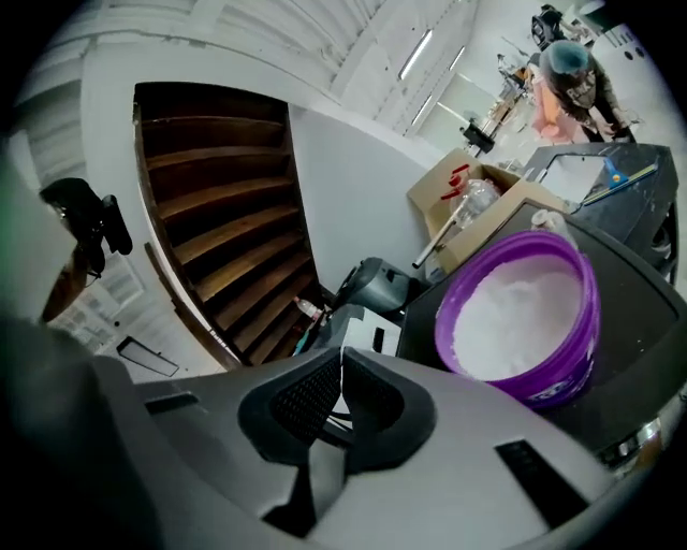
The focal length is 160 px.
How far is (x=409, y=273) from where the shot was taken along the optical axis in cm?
154.4

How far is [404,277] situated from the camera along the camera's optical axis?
1313 millimetres

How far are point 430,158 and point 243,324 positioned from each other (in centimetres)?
250.6

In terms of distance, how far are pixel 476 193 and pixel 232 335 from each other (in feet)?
5.970

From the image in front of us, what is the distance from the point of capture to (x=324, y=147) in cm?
124.7

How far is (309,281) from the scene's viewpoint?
75.05 inches

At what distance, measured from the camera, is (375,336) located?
0.681 meters

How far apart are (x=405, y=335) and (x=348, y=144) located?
147.3cm

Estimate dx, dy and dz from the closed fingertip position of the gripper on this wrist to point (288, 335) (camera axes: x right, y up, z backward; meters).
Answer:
(-0.628, -0.701, -1.613)

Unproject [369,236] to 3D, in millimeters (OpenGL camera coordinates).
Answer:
(250, 316, -1529)

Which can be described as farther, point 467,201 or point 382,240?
point 382,240

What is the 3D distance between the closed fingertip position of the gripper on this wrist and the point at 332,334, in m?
0.546

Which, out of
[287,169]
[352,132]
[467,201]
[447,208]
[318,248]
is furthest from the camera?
[318,248]

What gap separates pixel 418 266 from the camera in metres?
0.675

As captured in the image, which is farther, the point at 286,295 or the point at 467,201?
the point at 286,295

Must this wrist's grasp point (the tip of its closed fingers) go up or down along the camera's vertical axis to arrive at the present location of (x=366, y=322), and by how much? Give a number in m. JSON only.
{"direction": "down", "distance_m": 0.196}

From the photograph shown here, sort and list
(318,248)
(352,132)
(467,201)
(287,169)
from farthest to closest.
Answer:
(318,248) > (287,169) > (352,132) > (467,201)

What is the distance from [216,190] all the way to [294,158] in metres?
0.820

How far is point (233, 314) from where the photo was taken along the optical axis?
1075mm

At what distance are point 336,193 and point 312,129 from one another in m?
0.654

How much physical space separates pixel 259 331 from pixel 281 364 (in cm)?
148.9

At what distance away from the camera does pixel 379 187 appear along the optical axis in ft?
4.217

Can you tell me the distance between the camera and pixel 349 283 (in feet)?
4.010

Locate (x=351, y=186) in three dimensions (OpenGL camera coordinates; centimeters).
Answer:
(6.9, 74.4, -135.2)

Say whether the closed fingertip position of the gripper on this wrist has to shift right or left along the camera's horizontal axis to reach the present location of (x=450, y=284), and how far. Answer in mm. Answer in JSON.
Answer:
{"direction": "right", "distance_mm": 362}

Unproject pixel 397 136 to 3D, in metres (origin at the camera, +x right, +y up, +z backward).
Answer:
(0.613, 1.511, -1.489)

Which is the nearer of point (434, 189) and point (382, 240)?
point (434, 189)
